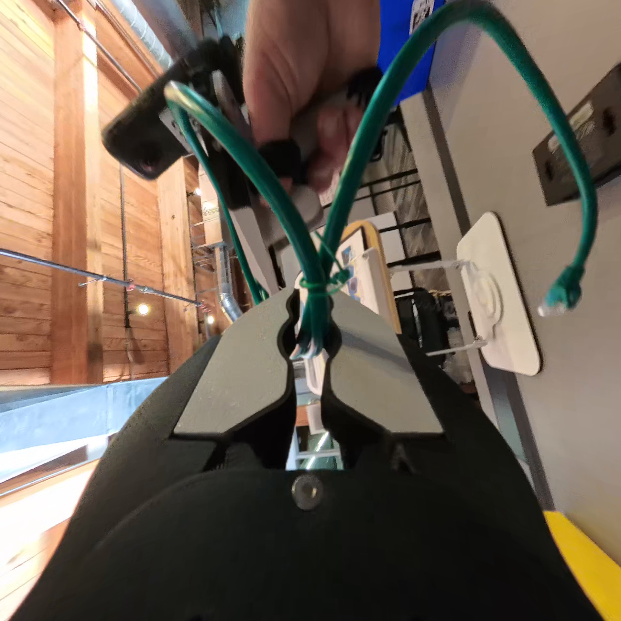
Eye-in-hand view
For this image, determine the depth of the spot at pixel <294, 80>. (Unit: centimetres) 15 centimetres
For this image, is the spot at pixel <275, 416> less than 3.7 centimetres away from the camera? no
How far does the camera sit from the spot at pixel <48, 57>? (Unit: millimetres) 2629 millimetres
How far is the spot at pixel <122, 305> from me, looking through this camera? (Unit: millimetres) 2865 millimetres
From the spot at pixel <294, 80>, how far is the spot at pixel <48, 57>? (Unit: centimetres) 435 centimetres
